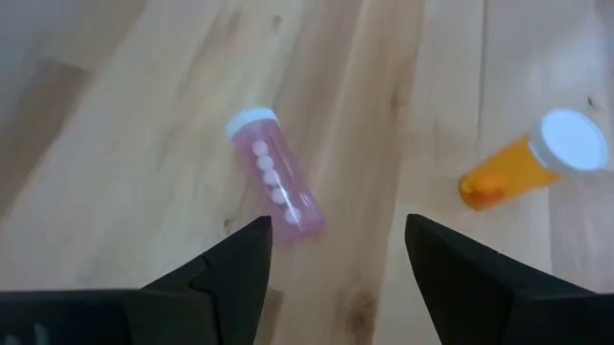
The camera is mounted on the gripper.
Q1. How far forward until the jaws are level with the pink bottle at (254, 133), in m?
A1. 0.058

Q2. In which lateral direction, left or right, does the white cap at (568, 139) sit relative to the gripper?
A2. right

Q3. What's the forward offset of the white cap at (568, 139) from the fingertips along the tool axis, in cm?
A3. 1.7

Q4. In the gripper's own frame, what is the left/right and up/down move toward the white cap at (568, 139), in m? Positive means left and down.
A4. (-0.087, -0.029)

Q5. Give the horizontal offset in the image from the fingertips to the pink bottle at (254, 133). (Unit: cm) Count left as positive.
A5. +3.8

